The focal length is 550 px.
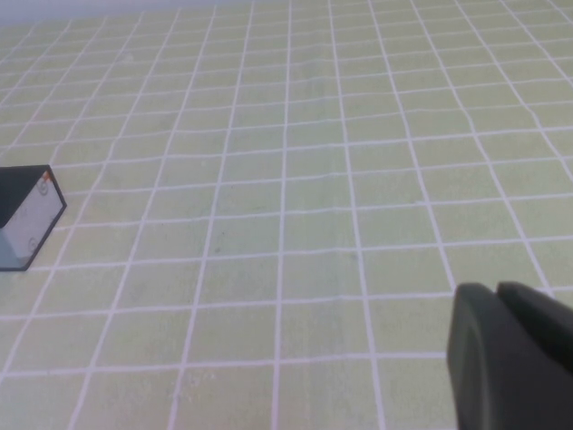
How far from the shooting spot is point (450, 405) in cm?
24.5

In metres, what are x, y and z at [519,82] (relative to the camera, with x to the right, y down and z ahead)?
(0.197, -0.112, 0.472)

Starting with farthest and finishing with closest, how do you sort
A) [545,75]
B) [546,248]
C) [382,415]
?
[545,75]
[546,248]
[382,415]

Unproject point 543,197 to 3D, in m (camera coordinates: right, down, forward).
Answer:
(0.162, -0.011, 0.350)

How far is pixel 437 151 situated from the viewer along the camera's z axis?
404 mm

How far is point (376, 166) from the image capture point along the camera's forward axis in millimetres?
397

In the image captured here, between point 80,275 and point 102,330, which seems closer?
point 102,330

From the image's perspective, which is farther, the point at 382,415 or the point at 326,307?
the point at 326,307

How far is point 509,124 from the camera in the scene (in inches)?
16.57

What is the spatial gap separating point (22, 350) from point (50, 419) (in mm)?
53

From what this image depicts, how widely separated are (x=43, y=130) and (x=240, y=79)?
0.186 metres

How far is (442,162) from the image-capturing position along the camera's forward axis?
1.282ft

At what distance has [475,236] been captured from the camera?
329mm

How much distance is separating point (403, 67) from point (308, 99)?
100mm

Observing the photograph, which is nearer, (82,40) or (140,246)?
(140,246)

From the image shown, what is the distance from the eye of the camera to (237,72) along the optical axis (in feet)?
1.813

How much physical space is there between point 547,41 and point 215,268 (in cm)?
40.3

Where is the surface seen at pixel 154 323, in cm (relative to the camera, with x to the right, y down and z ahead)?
(-7.2, 6.0, 30.2)

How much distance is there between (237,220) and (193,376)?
0.398 feet

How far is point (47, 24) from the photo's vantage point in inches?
29.75

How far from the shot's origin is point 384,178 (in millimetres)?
385

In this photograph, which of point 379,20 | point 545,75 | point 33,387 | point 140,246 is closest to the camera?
point 33,387

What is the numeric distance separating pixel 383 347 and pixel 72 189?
268 mm
